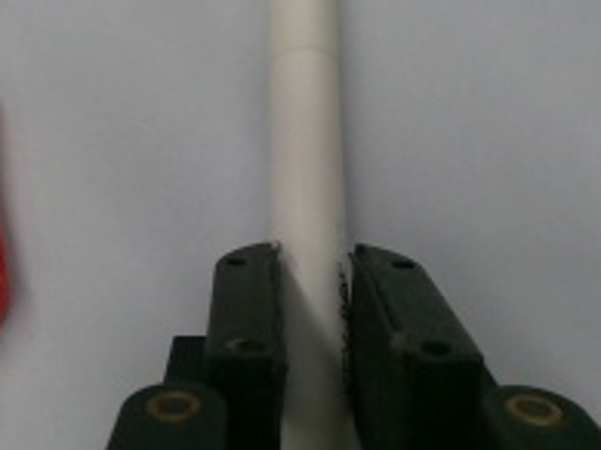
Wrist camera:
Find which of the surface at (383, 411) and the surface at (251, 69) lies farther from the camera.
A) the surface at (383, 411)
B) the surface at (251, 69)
B
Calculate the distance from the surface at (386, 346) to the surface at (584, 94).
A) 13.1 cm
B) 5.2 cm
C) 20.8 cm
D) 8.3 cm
D
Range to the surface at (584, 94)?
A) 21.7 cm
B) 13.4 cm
B
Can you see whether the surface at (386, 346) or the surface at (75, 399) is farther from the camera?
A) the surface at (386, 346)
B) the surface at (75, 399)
B
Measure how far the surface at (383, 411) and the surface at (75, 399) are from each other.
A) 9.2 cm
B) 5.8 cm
B
